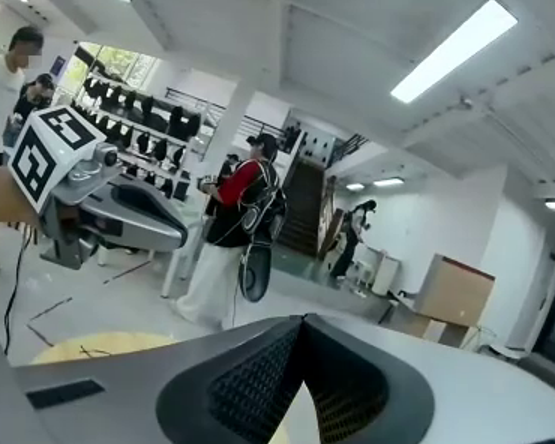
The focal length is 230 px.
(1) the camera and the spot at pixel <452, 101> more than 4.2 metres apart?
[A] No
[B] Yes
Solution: [A]
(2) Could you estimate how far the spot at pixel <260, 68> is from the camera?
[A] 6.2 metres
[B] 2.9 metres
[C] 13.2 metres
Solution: [B]
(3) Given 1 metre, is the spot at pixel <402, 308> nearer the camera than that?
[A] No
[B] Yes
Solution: [A]
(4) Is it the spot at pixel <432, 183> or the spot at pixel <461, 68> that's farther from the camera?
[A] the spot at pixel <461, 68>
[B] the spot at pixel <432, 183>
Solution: [B]
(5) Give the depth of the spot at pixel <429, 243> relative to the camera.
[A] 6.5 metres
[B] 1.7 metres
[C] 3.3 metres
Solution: [C]
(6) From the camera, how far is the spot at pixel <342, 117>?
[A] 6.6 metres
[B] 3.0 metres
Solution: [B]
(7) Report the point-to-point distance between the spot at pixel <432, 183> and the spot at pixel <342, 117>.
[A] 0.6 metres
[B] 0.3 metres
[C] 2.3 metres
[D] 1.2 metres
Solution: [C]
